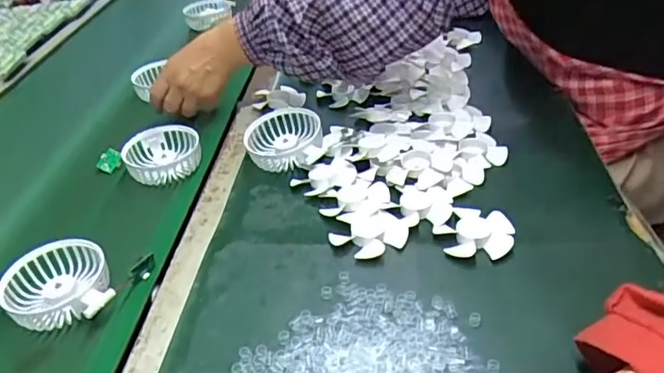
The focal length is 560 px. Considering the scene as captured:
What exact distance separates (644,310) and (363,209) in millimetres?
258

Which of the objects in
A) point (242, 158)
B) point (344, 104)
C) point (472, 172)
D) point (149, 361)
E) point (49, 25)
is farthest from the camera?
point (49, 25)

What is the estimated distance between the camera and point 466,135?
0.634 meters

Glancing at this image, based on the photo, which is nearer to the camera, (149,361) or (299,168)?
(149,361)

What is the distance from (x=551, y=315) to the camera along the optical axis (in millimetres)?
432

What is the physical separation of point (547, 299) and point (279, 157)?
313 mm

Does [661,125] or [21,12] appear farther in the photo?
[21,12]

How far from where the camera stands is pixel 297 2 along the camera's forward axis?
2.037 ft

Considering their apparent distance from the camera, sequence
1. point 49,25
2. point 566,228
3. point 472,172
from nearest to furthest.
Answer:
point 566,228 < point 472,172 < point 49,25

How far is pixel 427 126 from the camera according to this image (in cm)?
64.7

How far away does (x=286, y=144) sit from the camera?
0.630 m

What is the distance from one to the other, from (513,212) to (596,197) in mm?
90

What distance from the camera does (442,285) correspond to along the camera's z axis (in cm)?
46.4

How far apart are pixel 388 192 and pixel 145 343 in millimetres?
264

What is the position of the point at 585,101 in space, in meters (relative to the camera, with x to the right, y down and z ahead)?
(0.317, -0.107, 0.696)

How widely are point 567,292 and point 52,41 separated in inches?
37.47

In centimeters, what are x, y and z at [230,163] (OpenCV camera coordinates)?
(-11.9, -2.7, 65.2)

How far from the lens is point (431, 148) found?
0.601 m

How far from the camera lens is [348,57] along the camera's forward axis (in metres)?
0.640

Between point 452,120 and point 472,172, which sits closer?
point 472,172

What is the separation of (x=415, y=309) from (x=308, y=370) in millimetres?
100

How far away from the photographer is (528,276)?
1.531 feet

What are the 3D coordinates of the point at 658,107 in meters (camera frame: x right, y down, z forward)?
(0.387, -0.093, 0.657)
